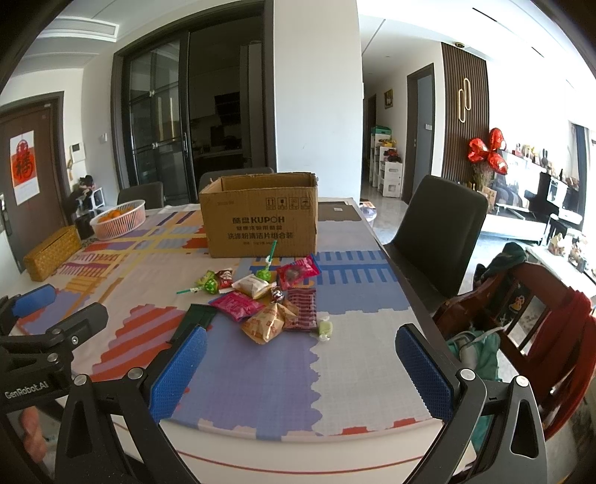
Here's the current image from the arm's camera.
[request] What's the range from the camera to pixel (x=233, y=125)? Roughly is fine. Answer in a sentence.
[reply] Its depth is about 3.13 meters.
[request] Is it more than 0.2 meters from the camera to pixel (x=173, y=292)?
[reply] Yes
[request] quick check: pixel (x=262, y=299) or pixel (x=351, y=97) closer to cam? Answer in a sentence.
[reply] Pixel (x=262, y=299) is nearer the lens.
